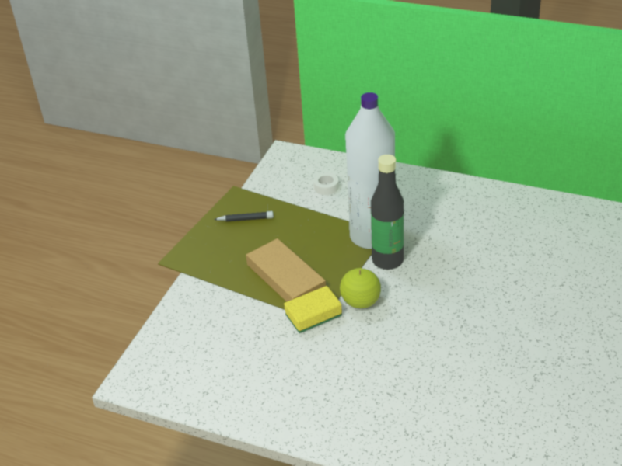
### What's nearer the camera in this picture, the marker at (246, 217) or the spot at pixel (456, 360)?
spot at pixel (456, 360)

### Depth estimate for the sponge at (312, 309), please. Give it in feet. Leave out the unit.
5.5

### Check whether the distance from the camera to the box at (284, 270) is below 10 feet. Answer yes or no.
Yes

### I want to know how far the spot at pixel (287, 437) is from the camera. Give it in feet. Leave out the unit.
4.9

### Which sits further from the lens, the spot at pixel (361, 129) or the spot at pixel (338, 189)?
spot at pixel (338, 189)

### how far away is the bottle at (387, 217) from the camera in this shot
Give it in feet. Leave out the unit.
5.6

